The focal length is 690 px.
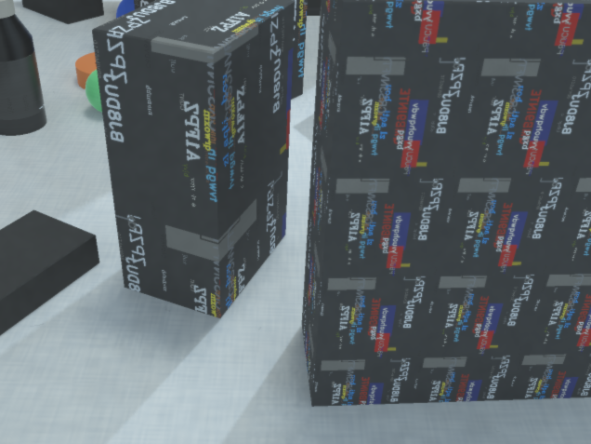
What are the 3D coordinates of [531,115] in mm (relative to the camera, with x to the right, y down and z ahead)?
(93, -42, 270)

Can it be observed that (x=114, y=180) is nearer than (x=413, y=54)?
No

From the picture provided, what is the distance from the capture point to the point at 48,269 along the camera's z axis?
0.406 meters

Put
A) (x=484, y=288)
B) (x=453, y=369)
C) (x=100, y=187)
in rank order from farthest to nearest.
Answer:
1. (x=100, y=187)
2. (x=453, y=369)
3. (x=484, y=288)

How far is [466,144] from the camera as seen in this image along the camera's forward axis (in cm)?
27.5

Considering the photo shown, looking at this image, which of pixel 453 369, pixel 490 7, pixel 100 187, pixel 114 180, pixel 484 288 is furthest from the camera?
pixel 100 187

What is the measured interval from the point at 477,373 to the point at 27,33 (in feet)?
1.471

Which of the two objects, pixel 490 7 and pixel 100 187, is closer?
pixel 490 7

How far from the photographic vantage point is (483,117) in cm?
26.9

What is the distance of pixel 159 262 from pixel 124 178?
55 mm

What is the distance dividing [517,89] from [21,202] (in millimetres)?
376

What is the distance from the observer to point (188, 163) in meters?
0.356

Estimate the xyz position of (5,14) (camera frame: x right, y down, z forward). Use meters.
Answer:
(-0.232, -0.165, 0.547)

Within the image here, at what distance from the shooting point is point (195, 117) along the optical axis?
1.113ft

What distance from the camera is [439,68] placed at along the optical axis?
0.256 meters

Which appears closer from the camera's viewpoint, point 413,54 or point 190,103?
point 413,54

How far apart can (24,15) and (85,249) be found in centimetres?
55.2

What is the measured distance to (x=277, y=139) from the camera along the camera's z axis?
421 mm

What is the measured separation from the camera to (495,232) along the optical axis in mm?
300

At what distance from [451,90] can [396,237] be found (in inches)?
2.73

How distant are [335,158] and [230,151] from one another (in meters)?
0.102

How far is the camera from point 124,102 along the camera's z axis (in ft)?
1.156

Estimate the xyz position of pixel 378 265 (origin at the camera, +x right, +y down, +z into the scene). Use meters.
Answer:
(0.037, 0.019, 0.306)
